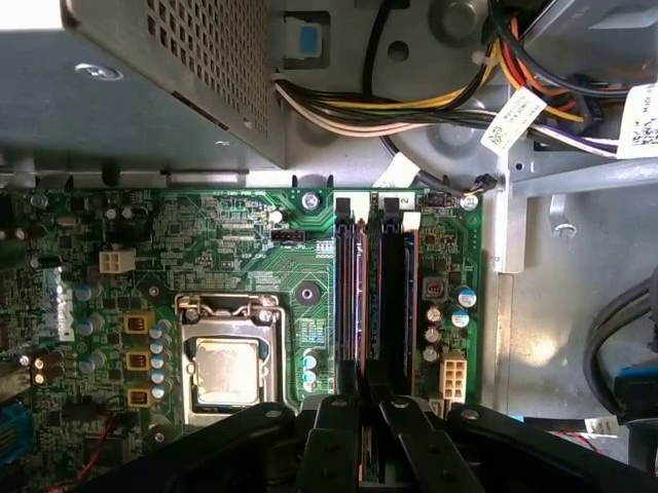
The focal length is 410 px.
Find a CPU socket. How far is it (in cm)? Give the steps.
Position in the image: (229, 331)
Opposite edges: (181, 361), (278, 353)
Apparent size = √((278 - 181)² + (361 - 353)²) = 97 px
Physical size ≈ 4.7 cm
Distance = focal length · physical size / apparent size = 410 · 4.7 / 97 = 19.9 cm
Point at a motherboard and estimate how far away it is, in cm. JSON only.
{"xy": [162, 310], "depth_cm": 19.7}
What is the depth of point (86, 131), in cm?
10.7
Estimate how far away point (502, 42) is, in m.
0.146
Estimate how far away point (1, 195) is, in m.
0.192
